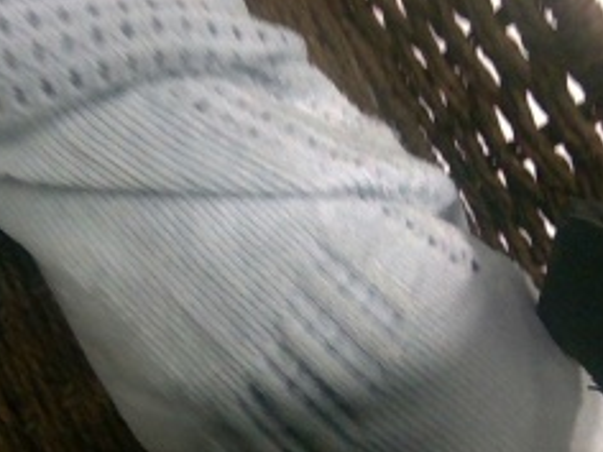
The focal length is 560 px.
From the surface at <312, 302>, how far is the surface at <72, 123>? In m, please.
Just about 0.038 metres.
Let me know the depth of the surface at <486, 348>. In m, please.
It's roughly 0.082 metres from the lens.
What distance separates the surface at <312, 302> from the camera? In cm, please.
It's roughly 7.2 centimetres from the lens.
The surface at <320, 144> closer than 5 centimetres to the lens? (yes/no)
no
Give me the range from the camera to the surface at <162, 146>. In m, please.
I'd say 0.068 metres.
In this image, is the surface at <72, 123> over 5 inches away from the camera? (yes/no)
no
